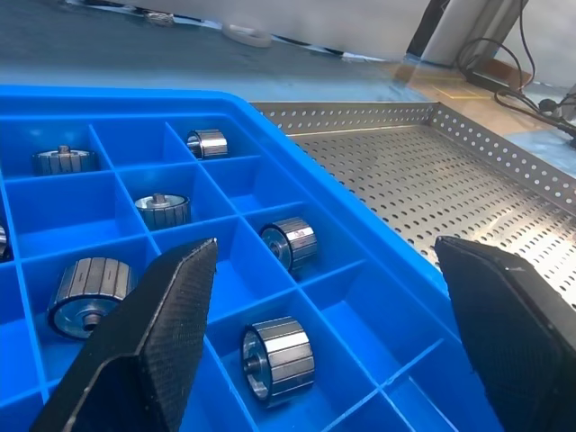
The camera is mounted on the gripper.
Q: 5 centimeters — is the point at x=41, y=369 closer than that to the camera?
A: no
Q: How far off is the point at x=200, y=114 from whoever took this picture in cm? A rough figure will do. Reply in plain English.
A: About 27 centimeters.
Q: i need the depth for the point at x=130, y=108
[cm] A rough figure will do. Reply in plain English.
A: 24 centimeters from the camera.
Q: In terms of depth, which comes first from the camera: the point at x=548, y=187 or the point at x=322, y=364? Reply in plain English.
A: It's the point at x=322, y=364.
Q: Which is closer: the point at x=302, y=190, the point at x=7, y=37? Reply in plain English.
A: The point at x=302, y=190, it seems.
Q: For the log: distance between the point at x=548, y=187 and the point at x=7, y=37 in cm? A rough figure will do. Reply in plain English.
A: Looks like 69 centimeters.
